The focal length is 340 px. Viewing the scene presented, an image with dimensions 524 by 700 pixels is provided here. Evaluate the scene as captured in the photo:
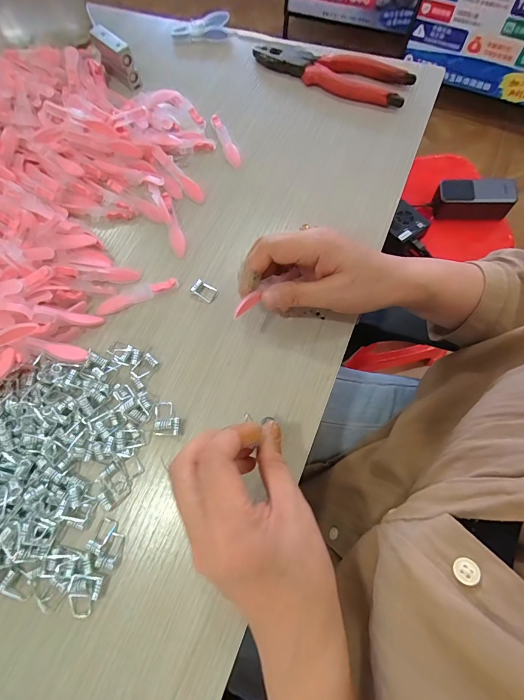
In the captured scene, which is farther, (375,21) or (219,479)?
(375,21)

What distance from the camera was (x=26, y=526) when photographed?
24.5cm

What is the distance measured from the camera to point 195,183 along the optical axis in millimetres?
347

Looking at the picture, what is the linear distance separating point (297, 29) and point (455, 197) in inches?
69.90

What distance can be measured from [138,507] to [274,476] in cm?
12.5

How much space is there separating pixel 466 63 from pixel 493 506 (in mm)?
1743

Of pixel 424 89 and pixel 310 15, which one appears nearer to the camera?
pixel 424 89

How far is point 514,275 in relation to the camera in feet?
0.93

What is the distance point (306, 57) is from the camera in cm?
38.6

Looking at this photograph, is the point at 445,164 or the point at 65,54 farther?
the point at 445,164

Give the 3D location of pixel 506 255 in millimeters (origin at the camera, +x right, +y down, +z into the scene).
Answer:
(221, -85, 303)

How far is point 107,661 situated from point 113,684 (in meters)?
0.01

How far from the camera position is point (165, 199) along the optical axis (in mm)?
344

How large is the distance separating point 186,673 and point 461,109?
1830 mm

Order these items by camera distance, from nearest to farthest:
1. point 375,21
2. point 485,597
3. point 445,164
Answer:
point 485,597 < point 445,164 < point 375,21

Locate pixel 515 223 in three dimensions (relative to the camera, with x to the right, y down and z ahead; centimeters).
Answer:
(91.2, -45.5, 121.0)

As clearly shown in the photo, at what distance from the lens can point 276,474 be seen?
202mm

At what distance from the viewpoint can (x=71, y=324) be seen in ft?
0.97

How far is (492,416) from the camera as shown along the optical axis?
0.21 m

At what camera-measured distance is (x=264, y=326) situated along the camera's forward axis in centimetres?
29.6

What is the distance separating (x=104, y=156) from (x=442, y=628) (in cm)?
46.2

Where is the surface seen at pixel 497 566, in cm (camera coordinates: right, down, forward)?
(11.2, 10.3, 16.0)

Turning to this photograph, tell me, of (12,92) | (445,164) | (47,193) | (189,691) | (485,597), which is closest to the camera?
(485,597)
